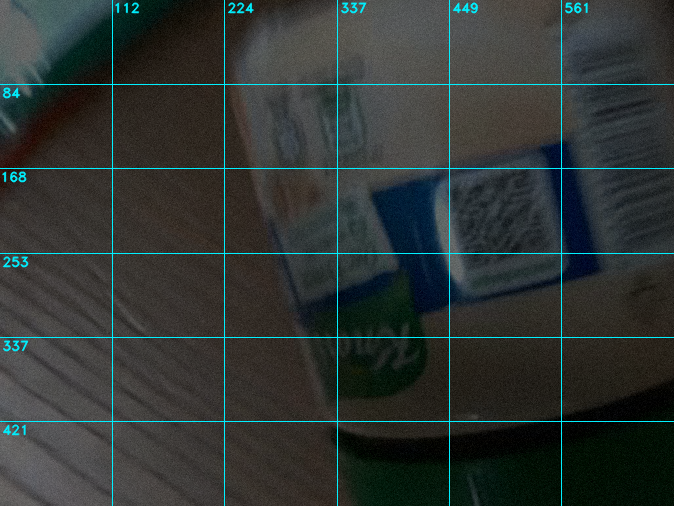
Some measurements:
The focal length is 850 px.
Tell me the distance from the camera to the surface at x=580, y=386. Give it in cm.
10.2 cm
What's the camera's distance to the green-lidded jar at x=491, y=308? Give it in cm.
10.2 cm
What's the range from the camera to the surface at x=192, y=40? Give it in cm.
16.5 cm
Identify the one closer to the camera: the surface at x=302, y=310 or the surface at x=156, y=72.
the surface at x=302, y=310
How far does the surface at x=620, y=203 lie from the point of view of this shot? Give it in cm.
10.2 cm
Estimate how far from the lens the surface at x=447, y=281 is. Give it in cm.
10.3 cm
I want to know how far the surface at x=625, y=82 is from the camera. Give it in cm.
10.2 cm
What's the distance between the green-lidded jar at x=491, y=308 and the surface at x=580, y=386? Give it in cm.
1.5 cm
